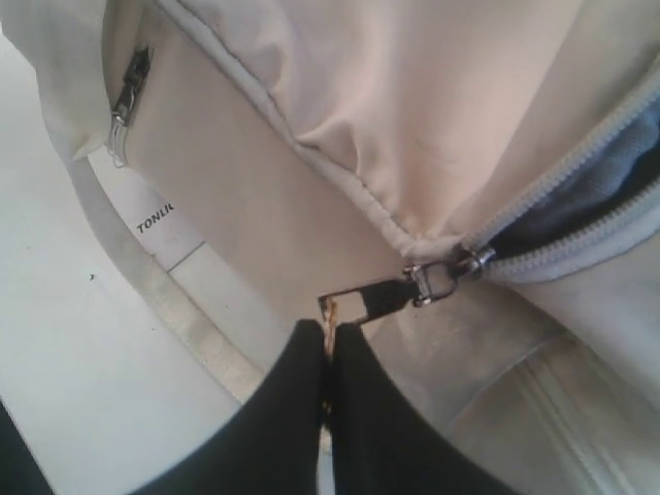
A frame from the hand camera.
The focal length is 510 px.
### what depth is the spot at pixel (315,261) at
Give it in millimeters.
232

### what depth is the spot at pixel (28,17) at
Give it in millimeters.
231

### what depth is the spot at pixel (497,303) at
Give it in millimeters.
167

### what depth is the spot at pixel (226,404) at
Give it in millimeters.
278

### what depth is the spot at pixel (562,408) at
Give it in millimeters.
164

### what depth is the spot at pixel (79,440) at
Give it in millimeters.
278

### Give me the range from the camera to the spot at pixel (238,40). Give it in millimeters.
189

